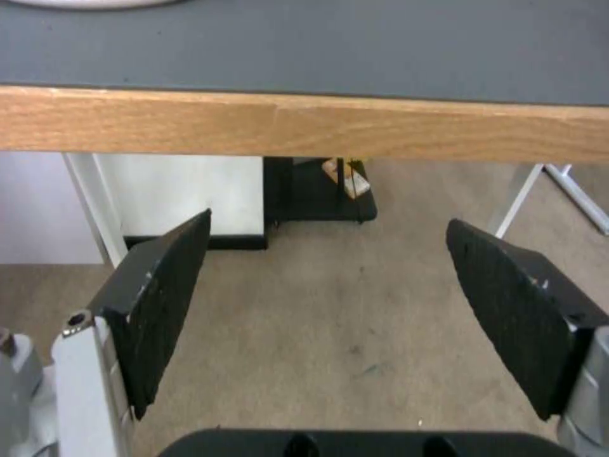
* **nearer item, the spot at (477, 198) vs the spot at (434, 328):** spot at (434, 328)
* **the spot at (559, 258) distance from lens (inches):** 46.8
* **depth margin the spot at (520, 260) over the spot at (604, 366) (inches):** 0.8
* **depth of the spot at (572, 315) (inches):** 2.9
